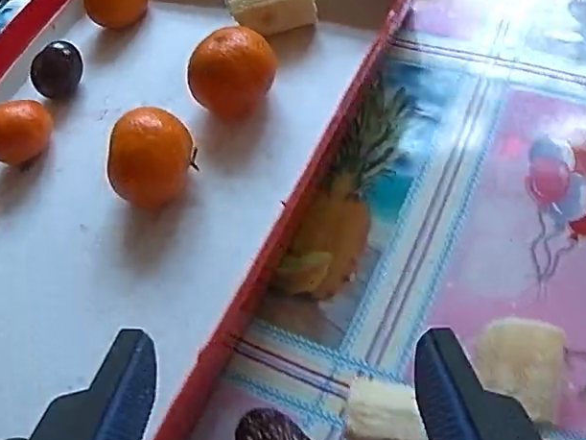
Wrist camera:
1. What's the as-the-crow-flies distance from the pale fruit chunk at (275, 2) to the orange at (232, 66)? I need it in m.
0.046
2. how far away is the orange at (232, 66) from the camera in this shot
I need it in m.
0.223
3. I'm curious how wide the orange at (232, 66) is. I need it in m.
0.033
